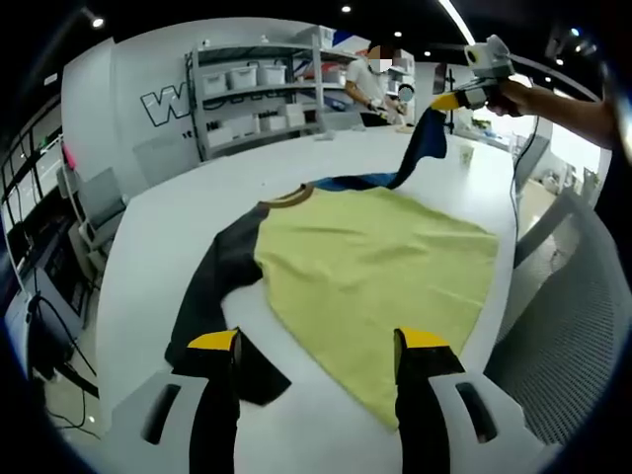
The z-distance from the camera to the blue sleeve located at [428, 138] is 279 mm.
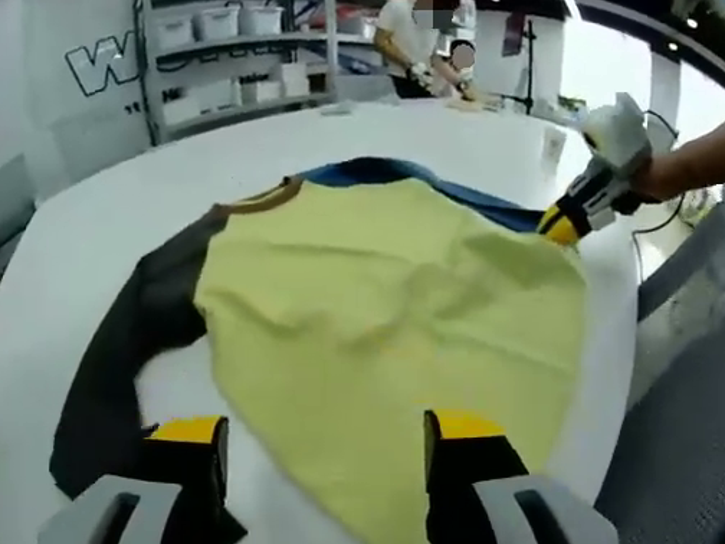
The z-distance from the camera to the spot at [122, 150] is 1744 mm.
